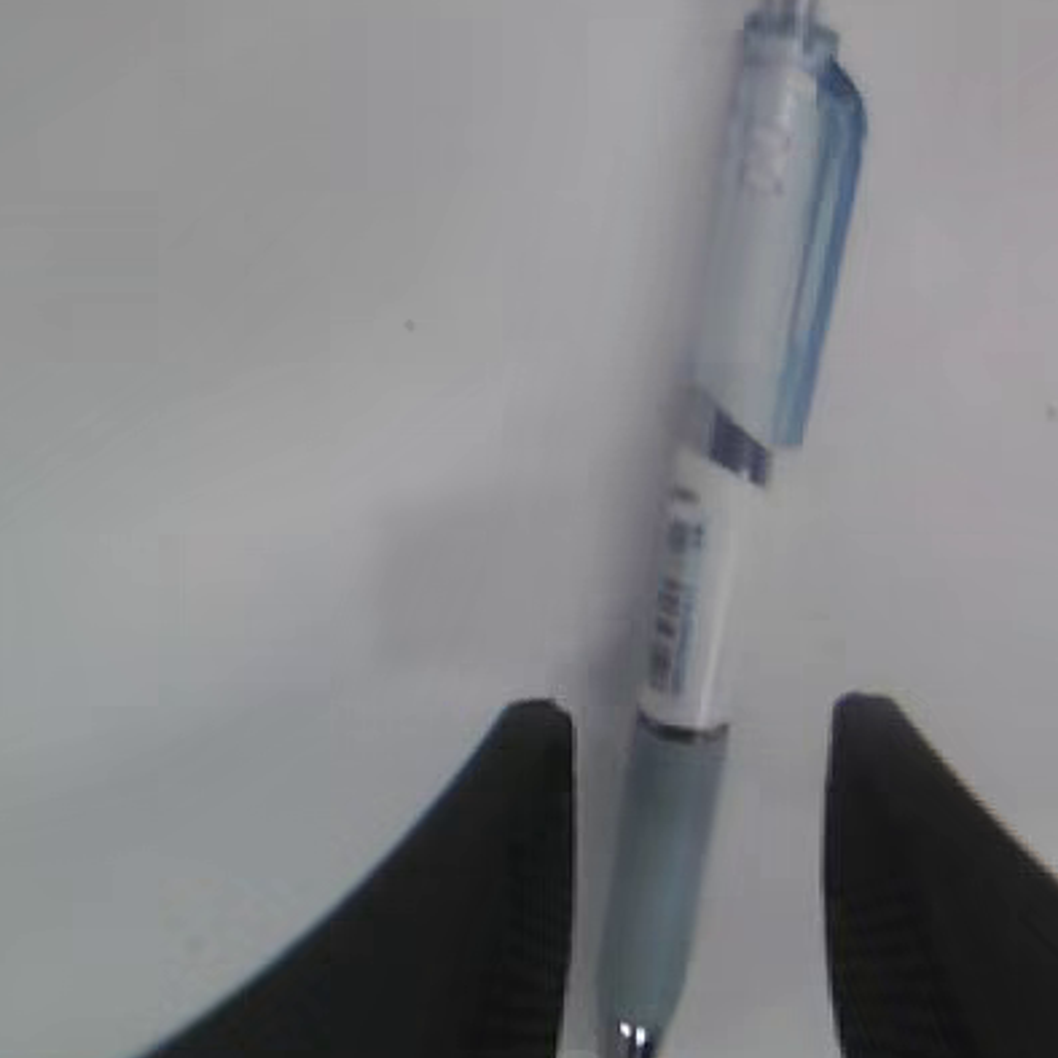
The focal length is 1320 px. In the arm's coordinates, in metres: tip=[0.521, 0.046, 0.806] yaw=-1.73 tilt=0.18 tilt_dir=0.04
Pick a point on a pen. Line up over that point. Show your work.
Pen: pixel (702, 651)
Going straight down, the gripper lands at: (705, 655)
Error right in the picture ≈ 0.000 m
Error up in the picture ≈ 0.001 m
Picture right, in the arm's axes = (cos(yaw), sin(yaw)) = (cos(-1.73), sin(-1.73)) = (-0.159, -0.987)
Picture up, in the arm's axes = (-sin(yaw), cos(yaw)) = (0.987, -0.159)
Move = error right · picture right + error up · picture up = 0.000 · (-0.159, -0.987) + 0.001 · (0.987, -0.159) = (0.001, 0.000) m
Target = tip + move = (0.521, 0.046) + (0.001, 0.000) = (0.522, 0.046) m
Distance to move = √(0.001² + 0.000²) = 0.001 m
Already lined up (within 0.02 m)? 0.001 < 0.02, so yes
